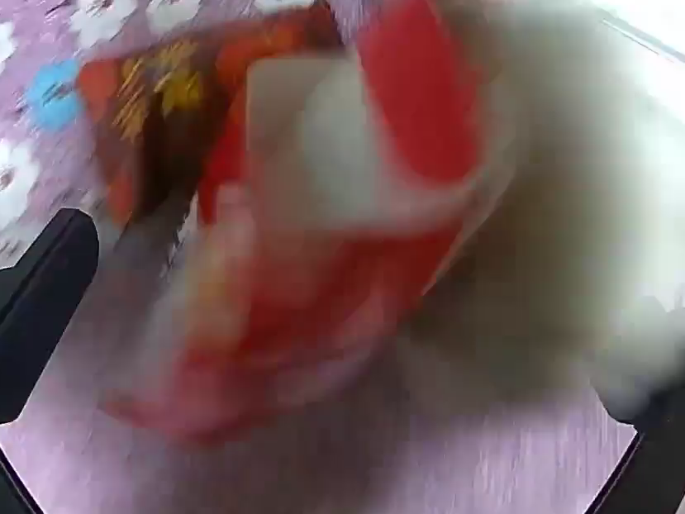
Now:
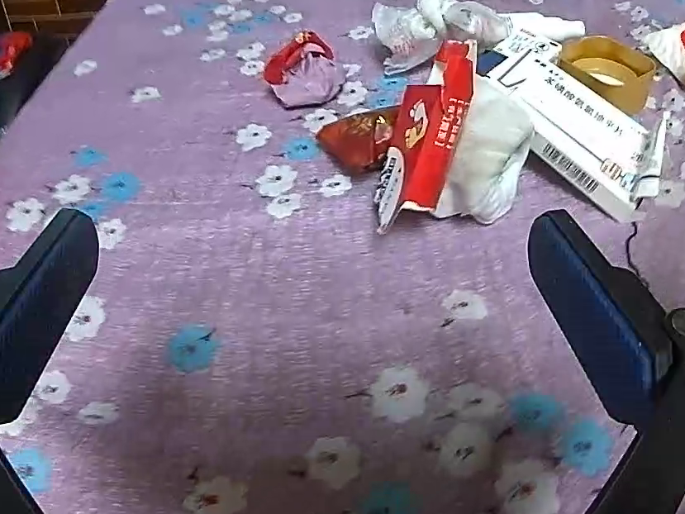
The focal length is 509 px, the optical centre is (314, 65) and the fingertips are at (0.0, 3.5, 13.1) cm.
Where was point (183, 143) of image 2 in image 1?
out of view
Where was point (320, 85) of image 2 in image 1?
out of view
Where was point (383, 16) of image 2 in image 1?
out of view
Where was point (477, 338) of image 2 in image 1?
out of view
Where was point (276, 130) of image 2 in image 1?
[24, 35]
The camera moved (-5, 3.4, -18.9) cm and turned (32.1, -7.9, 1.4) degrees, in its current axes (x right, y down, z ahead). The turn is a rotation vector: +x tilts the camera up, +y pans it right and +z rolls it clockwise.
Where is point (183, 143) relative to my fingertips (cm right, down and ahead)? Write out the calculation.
In image 1: out of view, so can't triangulate
Estimated depth ≈ 32.3 cm
Right of the camera ≈ -8.6 cm
Down from the camera ≈ 5.1 cm
From the fingertips = (right, down, depth) - fingertips = (-8.6, 5.1, 32.3) - (0.0, 3.5, 13.1) = (-8.6, 1.6, 19.2) cm
Between the fingers? no
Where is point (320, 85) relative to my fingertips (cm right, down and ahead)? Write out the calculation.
In image 1: out of view, so can't triangulate
Estimated depth ≈ 34.3 cm
Right of the camera = (x - centre x) × depth / focal length = (320 - 314) × 34.3 / 509 = 0.4 cm
Down from the camera = (y - centre y) × depth / focal length = (85 - 65) × 34.3 / 509 = 1.3 cm
From the fingertips = (right, down, depth) - fingertips = (0.4, 1.3, 34.3) - (0.0, 3.5, 13.1) = (0.4, -2.2, 21.2) cm
Between the fingers? no
